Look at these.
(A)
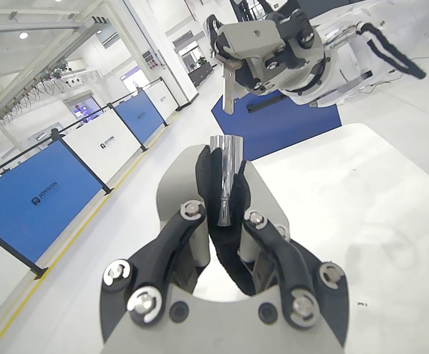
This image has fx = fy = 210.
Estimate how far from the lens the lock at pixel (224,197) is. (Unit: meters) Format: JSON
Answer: {"value_m": 0.11}
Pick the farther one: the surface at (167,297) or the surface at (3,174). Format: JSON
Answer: {"value": "surface at (3,174)"}
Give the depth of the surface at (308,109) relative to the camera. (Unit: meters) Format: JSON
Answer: {"value_m": 0.67}
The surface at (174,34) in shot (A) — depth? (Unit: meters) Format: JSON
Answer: {"value_m": 6.51}
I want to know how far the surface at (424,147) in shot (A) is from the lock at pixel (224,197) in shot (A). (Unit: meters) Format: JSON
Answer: {"value_m": 1.64}
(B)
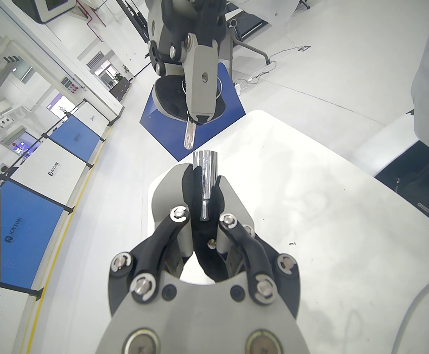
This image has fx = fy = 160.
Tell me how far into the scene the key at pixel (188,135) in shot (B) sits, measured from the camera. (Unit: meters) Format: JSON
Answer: {"value_m": 0.13}
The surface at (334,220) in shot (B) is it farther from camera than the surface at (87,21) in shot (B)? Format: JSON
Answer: {"value": false}
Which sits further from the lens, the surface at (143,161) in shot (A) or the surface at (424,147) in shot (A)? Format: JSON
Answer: {"value": "surface at (143,161) in shot (A)"}
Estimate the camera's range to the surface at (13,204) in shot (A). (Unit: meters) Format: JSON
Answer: {"value_m": 2.39}
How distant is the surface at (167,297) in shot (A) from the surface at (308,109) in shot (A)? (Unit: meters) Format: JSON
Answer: {"value_m": 0.74}
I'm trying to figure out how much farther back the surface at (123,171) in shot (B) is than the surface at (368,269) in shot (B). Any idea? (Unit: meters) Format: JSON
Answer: {"value_m": 2.46}
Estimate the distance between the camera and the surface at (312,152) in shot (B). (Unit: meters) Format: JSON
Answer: {"value_m": 0.41}
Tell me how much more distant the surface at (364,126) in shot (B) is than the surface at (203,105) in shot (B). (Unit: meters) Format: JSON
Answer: {"value_m": 0.88}
